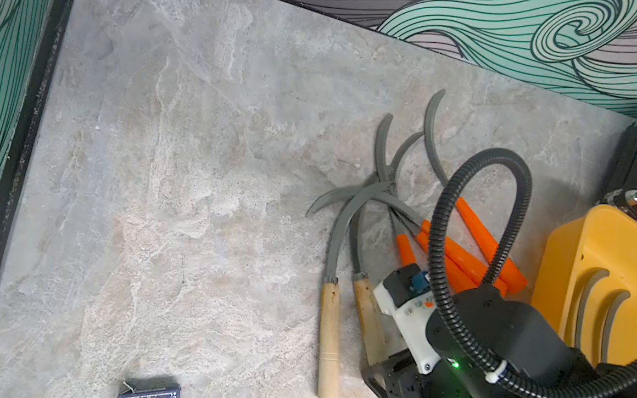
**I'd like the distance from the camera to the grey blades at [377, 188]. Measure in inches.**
approximately 20.6 in

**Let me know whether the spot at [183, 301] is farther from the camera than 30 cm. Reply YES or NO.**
YES

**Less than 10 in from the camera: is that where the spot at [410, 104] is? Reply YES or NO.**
NO

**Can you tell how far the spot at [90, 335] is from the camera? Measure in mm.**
approximately 337 mm

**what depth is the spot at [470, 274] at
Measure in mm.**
approximately 533 mm

